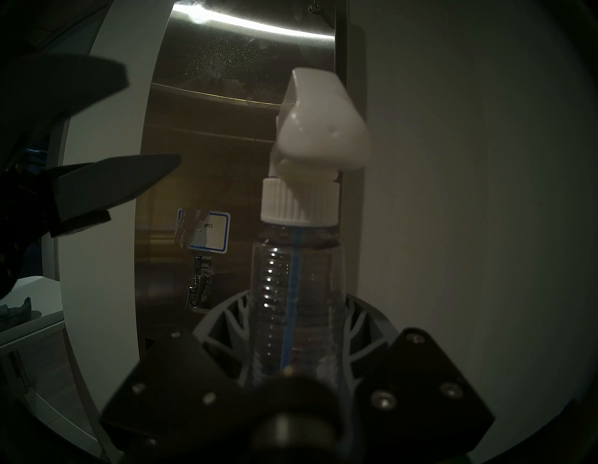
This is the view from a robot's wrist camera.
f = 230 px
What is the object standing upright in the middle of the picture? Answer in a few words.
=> A clear spray bottle
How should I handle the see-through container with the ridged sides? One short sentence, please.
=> Hold it upright and grip it gently so the thin plastic doesn't get crushed.
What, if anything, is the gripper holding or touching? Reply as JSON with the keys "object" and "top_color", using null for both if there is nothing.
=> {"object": "spray bottle", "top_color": "white"}
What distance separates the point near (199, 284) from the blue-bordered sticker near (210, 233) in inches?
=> 3.1 inches
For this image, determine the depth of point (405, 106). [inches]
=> 13.7 inches
